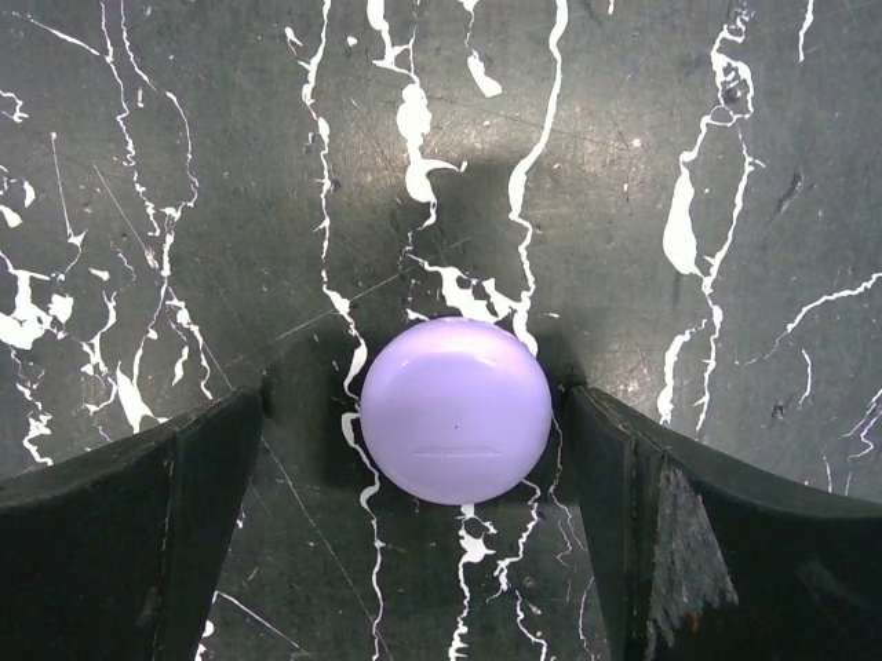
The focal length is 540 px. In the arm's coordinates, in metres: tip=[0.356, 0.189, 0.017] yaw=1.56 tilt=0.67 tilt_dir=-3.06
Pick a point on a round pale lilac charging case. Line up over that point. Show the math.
Round pale lilac charging case: pixel (455, 393)
Going straight down, the gripper lands at: (412, 396)
Gap right in the image ≈ 0.012 m
Gap up in the image ≈ 0.007 m
Image right, in the arm's axes = (cos(yaw), sin(yaw)) = (cos(1.56), sin(1.56)) = (0.011, 1.000)
Image up, in the arm's axes = (-sin(yaw), cos(yaw)) = (-1.000, 0.011)
Move = gap right * image right + gap up * image up = 0.012 * (0.011, 1.000) + 0.007 * (-1.000, 0.011) = (-0.007, 0.012) m
Target = tip + move = (0.356, 0.189) + (-0.007, 0.012) = (0.349, 0.201) m
Distance to move = sqrt((-0.007)^2 + 0.012^2) = 0.014 m
Lined up already (within 0.02 m)? 0.014 < 0.02, so yes
